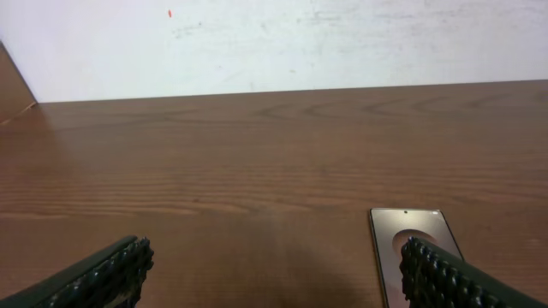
The phone @ (398, 223) is positioned to the gripper's right.
Along the camera's viewing axis, the phone @ (398, 223) is 288 millimetres out.
